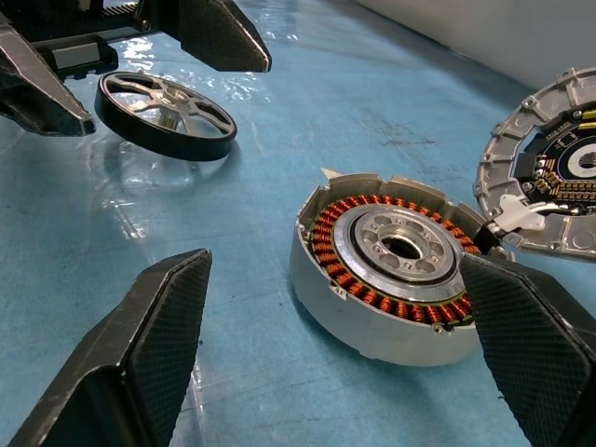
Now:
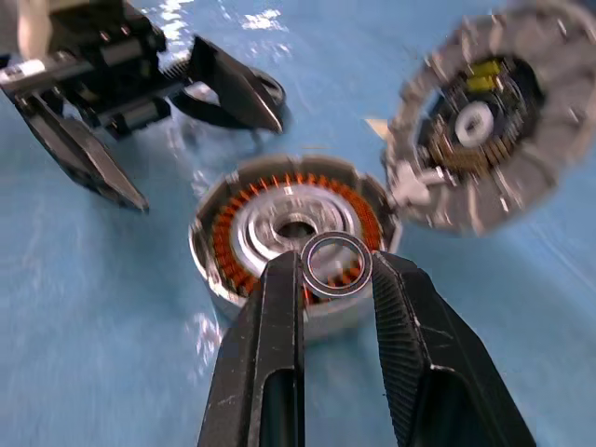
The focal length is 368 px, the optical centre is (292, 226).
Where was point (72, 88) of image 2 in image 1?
out of view
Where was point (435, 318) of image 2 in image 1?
on the gripper
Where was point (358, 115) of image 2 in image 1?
[314, 163]
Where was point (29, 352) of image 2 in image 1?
out of view
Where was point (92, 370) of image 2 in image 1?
out of view
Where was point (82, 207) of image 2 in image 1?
out of view
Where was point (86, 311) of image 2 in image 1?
out of view
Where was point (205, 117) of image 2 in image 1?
[135, 136]
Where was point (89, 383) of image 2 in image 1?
out of view
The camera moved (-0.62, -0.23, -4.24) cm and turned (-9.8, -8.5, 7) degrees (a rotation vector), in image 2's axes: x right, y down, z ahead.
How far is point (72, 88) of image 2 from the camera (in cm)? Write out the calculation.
Match in image 1: out of view, so can't triangulate
Estimated depth ≈ 17.7 cm
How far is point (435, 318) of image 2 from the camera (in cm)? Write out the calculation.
Match in image 1: it moves with the camera, so can't triangulate
Estimated depth ≈ 7.0 cm
